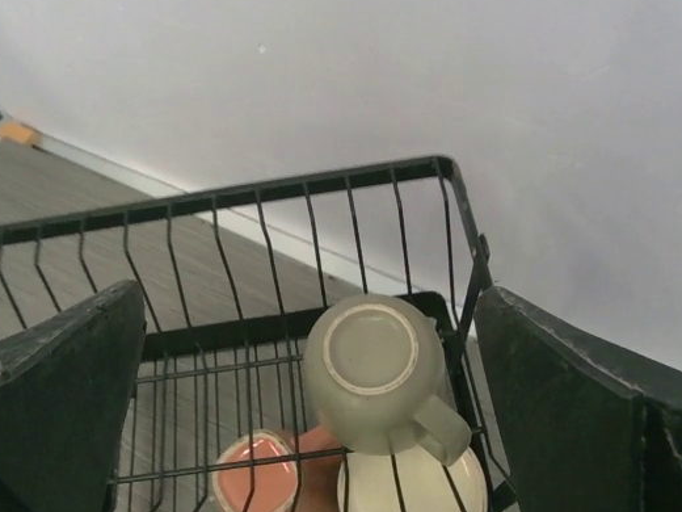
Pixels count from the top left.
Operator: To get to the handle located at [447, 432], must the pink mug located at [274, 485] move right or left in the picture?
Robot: right
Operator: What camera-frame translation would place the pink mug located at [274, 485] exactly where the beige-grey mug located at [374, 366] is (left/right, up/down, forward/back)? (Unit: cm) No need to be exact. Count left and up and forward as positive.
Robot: -5, 9, -9
